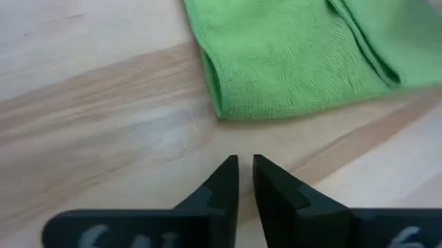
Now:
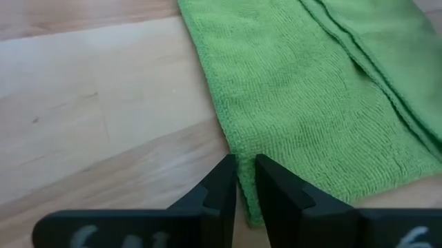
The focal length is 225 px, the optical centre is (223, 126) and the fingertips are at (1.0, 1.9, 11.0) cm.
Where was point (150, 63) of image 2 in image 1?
out of view
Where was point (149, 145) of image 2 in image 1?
[133, 60]
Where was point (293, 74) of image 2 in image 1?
[267, 7]
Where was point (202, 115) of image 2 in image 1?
[180, 39]
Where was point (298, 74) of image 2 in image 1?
[272, 7]
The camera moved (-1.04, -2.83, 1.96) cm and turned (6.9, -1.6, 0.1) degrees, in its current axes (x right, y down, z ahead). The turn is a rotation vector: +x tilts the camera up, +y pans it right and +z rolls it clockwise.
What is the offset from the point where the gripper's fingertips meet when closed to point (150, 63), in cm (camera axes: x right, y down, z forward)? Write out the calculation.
Same point in image 1: out of view, so can't triangulate
Estimated depth ≈ 12.3 cm
Right of the camera = (x - centre x) · depth / focal length = (150 - 223) · 12.3 / 225 = -4.0 cm
Down from the camera = (y - centre y) · depth / focal length = (63 - 126) · 12.3 / 225 = -3.4 cm
Offset = (right, down, depth) - fingertips = (-4.0, -3.4, 12.3) - (1.0, 1.9, 11.0) = (-5.0, -5.3, 1.3) cm
Would closing now pinch that exact spot? no
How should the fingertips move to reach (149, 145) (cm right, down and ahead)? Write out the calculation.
Same point in image 1: (133, 60)
Lens distortion: small
Corrected for the turn = (133, 60) rotated by (-6.9, 1.6, -0.1) degrees = (142, 89)
Disparity in y = 89 - 145 = -56 px
Pixels from centre = 89 - 126 = -37 px
Depth = (focal length · move down - pixels from centre · move ahead) / disparity = (225 · (-2.83) - (-37) · 1.96) / (-56) = (-636.75 - (-72.52)) / (-56) = -564.23 / (-56) = 10.1 cm
Right of the camera = (x - centre x) · depth / focal length = (149 - 223) · 10.1 / 225 = -3.3 cm
Down from the camera = (y - centre y) · depth / focal length = (145 - 126) · 10.1 / 225 = 0.9 cm
Offset = (right, down, depth) - fingertips = (-3.3, 0.9, 10.1) - (1.0, 1.9, 11.0) = (-4.3, -1.0, -0.9) cm
Would closing now pinch that exact spot? maybe
